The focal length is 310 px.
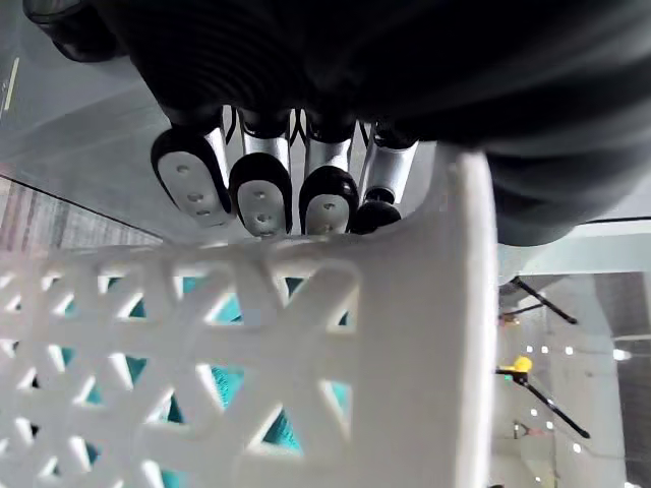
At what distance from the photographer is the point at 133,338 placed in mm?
76

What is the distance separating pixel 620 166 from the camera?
62 millimetres

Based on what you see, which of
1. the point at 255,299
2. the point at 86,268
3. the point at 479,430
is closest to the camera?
the point at 479,430

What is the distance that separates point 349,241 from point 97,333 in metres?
0.069

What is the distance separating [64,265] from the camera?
9.2 centimetres

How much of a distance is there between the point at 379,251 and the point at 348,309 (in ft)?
0.045

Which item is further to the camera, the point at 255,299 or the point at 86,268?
the point at 86,268

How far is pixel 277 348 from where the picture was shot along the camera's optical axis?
63 mm

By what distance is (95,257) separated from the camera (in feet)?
0.305

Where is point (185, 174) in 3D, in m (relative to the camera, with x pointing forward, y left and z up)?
(0.096, 0.046, 0.025)

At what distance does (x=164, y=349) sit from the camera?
72 millimetres

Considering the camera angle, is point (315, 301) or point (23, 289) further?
point (23, 289)

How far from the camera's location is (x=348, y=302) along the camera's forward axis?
6.2cm

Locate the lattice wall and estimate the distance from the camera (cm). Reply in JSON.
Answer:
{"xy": [253, 336], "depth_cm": 6.6}

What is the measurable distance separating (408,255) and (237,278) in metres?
0.039

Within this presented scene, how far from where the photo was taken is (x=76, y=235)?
0.653 metres

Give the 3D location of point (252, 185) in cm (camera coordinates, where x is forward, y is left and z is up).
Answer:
(10.2, 2.7, 2.3)

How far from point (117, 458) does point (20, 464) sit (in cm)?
3.2
